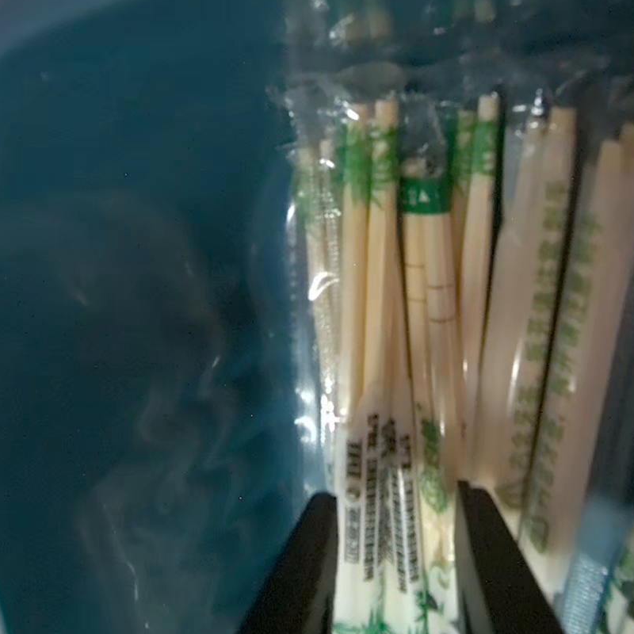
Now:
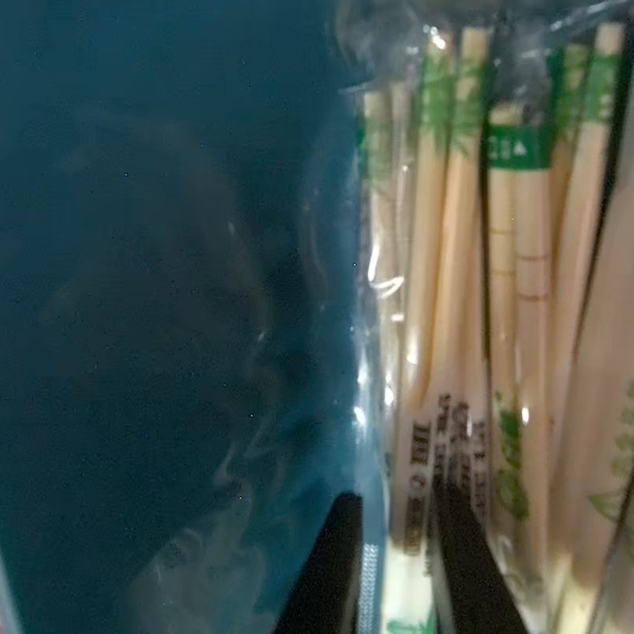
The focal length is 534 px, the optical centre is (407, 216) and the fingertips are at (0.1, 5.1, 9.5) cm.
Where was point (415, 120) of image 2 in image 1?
[339, 175]
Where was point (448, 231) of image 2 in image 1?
[372, 266]
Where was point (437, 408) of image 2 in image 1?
[367, 426]
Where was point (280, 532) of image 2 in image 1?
[235, 538]
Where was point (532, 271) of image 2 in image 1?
[439, 298]
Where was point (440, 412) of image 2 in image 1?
[370, 430]
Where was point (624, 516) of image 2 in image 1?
[525, 504]
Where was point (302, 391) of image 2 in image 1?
[255, 409]
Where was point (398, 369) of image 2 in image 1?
[335, 391]
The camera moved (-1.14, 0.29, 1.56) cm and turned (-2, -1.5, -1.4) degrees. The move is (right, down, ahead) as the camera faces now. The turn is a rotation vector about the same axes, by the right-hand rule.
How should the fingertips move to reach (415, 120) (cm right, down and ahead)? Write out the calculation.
Same point in image 1: (339, 175)
Lens distortion: small
With the camera's turn undone = (339, 175) rotated by (2, 1.5, 1.4) degrees = (354, 155)
Disparity in x = 354 - 415 = -61 px
Pixels from centre = 354 - 407 = -53 px
Depth = (focal length · move right - pixels from centre · move ahead) / disparity = (534 · (-1.14) - (-53) · 1.56) / (-61) = (-608.76 - (-82.68)) / (-61) = -526.08 / (-61) = 8.6 cm
Right of the camera = (x - centre x) · depth / focal length = (415 - 407) · 8.6 / 534 = 0.1 cm
Down from the camera = (y - centre y) · depth / focal length = (120 - 216) · 8.6 / 534 = -1.5 cm
Offset = (right, down, depth) - fingertips = (0.1, -1.5, 8.6) - (0.1, 5.1, 9.5) = (0.0, -6.6, -0.9) cm
If I closed now, would that point be between the fingertips? no
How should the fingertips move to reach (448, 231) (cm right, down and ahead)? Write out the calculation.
Same point in image 1: (372, 266)
Lens distortion: small
With the camera's turn undone = (372, 266) rotated by (2, 1.5, 1.4) degrees = (385, 246)
Disparity in x = 385 - 448 = -63 px
Pixels from centre = 385 - 407 = -22 px
Depth = (focal length · move right - pixels from centre · move ahead) / disparity = (534 · (-1.14) - (-22) · 1.56) / (-63) = (-608.76 - (-34.32)) / (-63) = -574.44 / (-63) = 9.1 cm
Right of the camera = (x - centre x) · depth / focal length = (448 - 407) · 9.1 / 534 = 0.7 cm
Down from the camera = (y - centre y) · depth / focal length = (231 - 216) · 9.1 / 534 = 0.3 cm
Offset = (right, down, depth) - fingertips = (0.7, 0.3, 9.1) - (0.1, 5.1, 9.5) = (0.6, -4.8, -0.4) cm
If I closed now, would that point be between the fingertips? no
